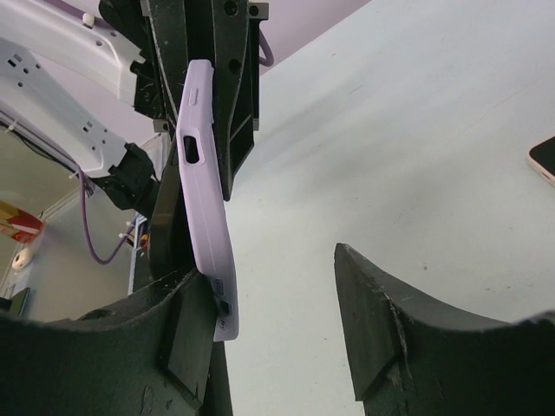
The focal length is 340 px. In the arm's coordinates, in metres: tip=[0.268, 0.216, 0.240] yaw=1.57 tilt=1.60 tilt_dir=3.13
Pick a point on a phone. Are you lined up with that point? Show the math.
Phone: pixel (542, 153)
Spot straight below the gripper: (278, 248)
Offset right in the image ≈ 0.188 m
Offset up in the image ≈ 0.175 m
Image right, in the arm's axes = (cos(yaw), sin(yaw)) = (cos(1.57), sin(1.57)) = (0.001, 1.000)
Image up, in the arm's axes = (-sin(yaw), cos(yaw)) = (-1.000, 0.001)
Move = offset right * image right + offset up * image up = 0.188 * (0.001, 1.000) + 0.175 * (-1.000, 0.001) = (-0.175, 0.188) m
Goal = tip + move = (0.268, 0.216) + (-0.175, 0.188) = (0.093, 0.404) m
Distance to move = sqrt((-0.175)^2 + 0.188^2) = 0.257 m
Lined up (within 0.02 m)? 0.257 >= 0.02, so no
